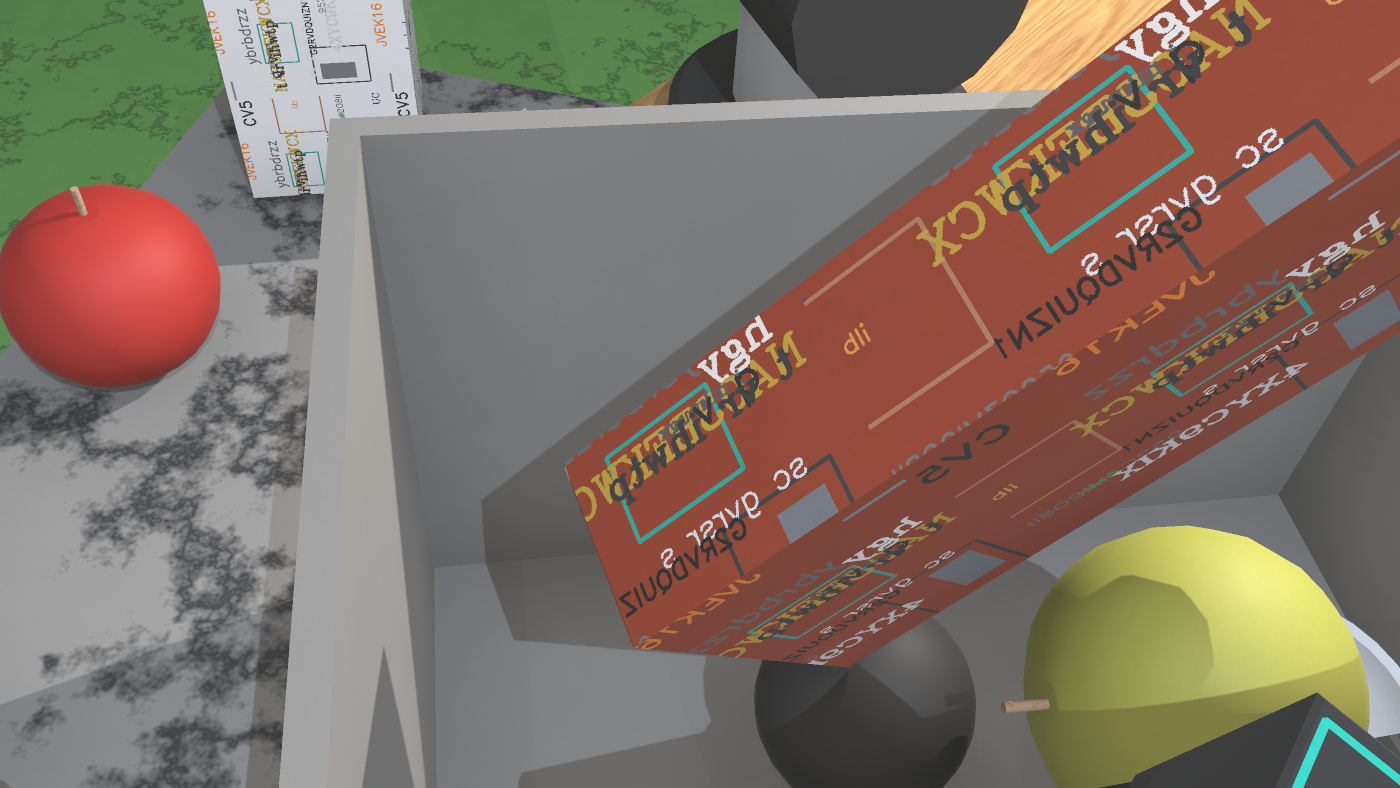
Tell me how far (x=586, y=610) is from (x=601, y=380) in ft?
0.278

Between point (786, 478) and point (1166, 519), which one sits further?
point (1166, 519)

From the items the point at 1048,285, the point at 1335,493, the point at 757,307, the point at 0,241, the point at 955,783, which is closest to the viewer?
the point at 1048,285

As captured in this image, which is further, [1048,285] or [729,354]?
[729,354]

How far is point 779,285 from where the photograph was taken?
33.9cm

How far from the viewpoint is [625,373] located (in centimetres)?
35.6

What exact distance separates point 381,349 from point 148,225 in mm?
171

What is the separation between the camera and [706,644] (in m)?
0.259

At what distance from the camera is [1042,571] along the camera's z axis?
0.422 meters

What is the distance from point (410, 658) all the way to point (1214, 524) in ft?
0.897

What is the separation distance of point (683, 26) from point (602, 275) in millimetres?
1933

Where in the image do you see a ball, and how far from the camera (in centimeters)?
(870, 715), 30.9 centimeters

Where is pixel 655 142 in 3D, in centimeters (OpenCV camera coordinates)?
(-1.0, -5.8, 29.9)

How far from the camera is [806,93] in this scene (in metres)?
0.492

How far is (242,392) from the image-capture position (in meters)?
0.459

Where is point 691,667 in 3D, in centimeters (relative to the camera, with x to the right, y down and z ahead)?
(-0.3, 8.2, 39.1)

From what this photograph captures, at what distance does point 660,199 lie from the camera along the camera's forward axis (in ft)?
1.024

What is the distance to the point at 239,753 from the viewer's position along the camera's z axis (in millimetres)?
369
